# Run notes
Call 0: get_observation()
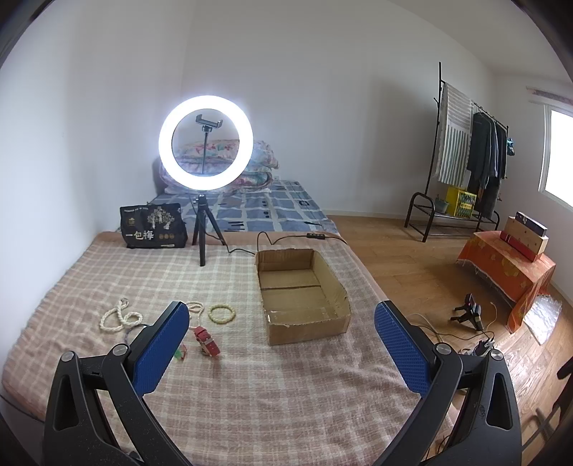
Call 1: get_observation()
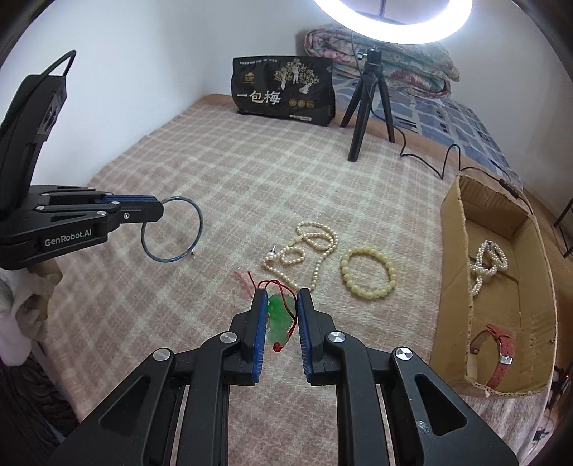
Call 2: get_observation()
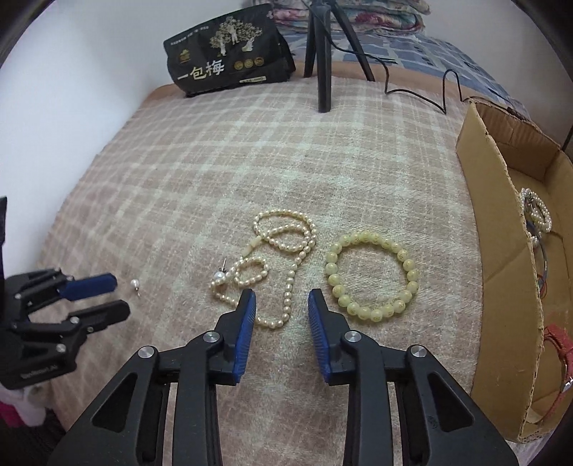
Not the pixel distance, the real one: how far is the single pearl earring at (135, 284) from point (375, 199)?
0.21 meters
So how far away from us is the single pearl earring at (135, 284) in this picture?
0.16 meters
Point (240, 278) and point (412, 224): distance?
0.13 meters
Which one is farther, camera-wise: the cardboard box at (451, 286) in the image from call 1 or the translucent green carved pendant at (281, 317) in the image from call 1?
The cardboard box
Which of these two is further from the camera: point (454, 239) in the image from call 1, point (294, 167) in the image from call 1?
Point (294, 167) in the image from call 1
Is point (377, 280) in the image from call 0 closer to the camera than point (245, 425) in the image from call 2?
Nope
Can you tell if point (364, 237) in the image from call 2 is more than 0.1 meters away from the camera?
Yep
